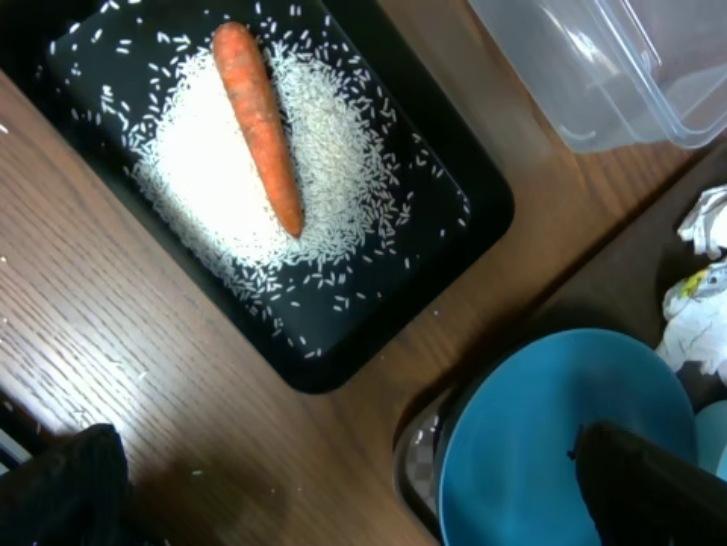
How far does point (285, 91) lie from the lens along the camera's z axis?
0.309 meters

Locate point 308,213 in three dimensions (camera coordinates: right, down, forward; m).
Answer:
(-0.036, -0.039, 0.317)

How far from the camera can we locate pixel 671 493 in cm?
7.1

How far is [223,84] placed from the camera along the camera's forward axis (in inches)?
11.72

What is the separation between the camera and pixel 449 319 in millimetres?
351

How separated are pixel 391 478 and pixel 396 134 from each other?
0.779 ft

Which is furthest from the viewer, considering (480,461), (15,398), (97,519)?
(480,461)

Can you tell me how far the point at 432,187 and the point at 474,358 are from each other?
0.126 meters

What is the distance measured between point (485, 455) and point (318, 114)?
26.6cm

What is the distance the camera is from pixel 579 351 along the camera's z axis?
35.5 centimetres

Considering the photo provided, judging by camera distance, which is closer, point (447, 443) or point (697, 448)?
point (447, 443)

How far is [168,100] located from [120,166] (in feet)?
0.159

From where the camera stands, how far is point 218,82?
297 millimetres

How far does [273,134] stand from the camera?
29.2 centimetres

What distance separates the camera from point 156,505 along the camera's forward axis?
30.4 centimetres

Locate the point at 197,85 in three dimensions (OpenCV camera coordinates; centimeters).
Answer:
(-10.1, -11.3, 29.4)

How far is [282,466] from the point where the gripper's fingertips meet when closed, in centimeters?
25.3

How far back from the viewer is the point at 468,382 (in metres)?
0.353

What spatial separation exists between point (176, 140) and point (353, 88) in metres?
0.117

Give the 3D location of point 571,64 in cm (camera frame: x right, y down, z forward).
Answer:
(13.1, -13.2, 31.4)

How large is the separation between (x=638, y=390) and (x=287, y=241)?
0.279m

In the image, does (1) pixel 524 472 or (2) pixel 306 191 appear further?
(1) pixel 524 472

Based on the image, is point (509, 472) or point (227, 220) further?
point (509, 472)

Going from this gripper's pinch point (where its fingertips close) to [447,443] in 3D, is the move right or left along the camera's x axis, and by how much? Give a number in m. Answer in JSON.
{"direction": "right", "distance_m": 0.060}

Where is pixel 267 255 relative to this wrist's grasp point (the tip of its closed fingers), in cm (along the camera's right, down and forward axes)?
(-5.7, -4.5, 21.6)

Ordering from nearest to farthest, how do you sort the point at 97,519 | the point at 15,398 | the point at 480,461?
the point at 97,519, the point at 15,398, the point at 480,461

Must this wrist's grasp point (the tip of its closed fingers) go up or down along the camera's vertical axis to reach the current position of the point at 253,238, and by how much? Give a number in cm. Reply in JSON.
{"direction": "up", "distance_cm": 5.5}
